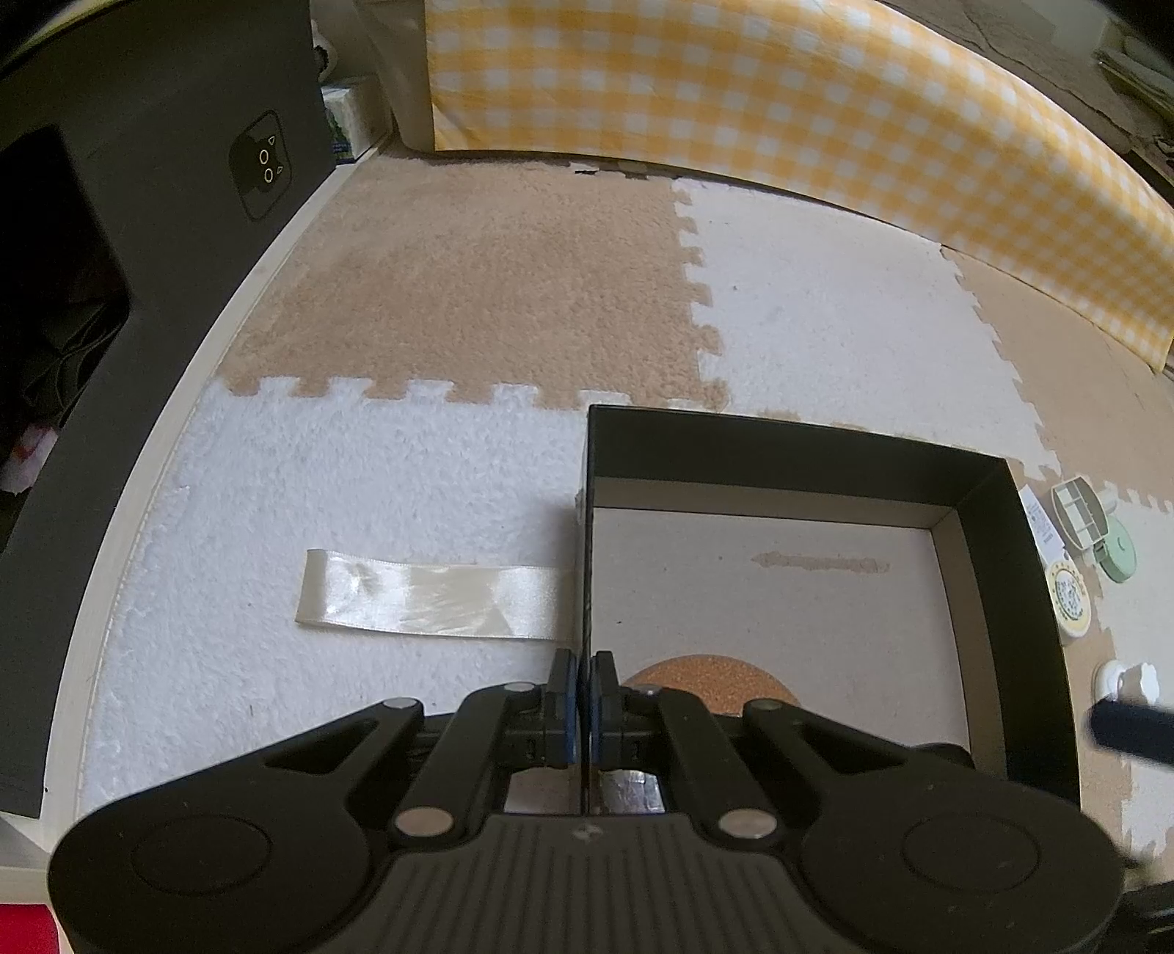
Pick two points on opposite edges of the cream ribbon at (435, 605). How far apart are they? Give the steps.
Physical size ≈ 3.0 cm
Opposite edges: (433, 636), (438, 565)
Size in the image = √((438 − 433)² + (636 − 565)²) = 71 px
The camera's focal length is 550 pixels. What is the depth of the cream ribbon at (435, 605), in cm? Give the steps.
Distance from the camera = focal length × physical size / size in the image = 550 × 3.0 / 71 = 23.2 cm
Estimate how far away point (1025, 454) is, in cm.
30.0
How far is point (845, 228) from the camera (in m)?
0.406
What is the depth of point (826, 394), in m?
0.300
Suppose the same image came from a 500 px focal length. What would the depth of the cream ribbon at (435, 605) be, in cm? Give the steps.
Distance from the camera = focal length × physical size / size in the image = 500 × 3.0 / 71 = 21.1 cm
